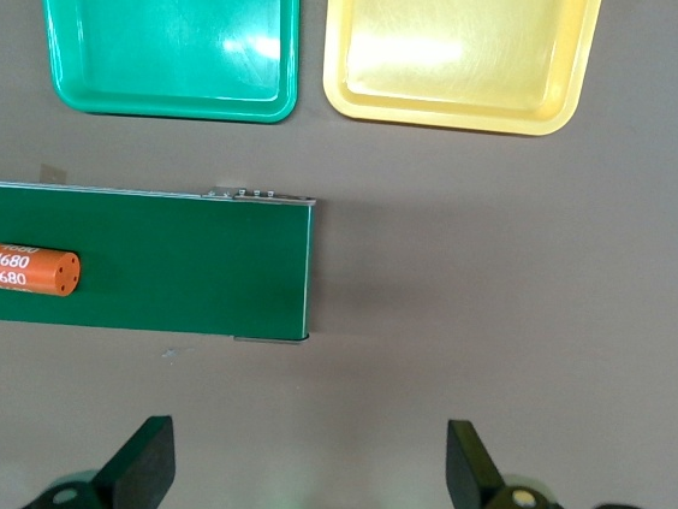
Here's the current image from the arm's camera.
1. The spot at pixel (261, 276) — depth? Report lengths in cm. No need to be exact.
Approximately 49 centimetres.
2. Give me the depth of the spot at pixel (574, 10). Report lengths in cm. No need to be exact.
It's 47 centimetres away.
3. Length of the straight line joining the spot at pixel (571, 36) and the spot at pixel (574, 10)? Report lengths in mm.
Somewhere around 25 millimetres.
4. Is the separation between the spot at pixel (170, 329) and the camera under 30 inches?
yes
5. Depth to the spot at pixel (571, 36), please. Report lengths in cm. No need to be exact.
The depth is 47 centimetres.
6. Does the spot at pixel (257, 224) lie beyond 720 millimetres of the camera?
no
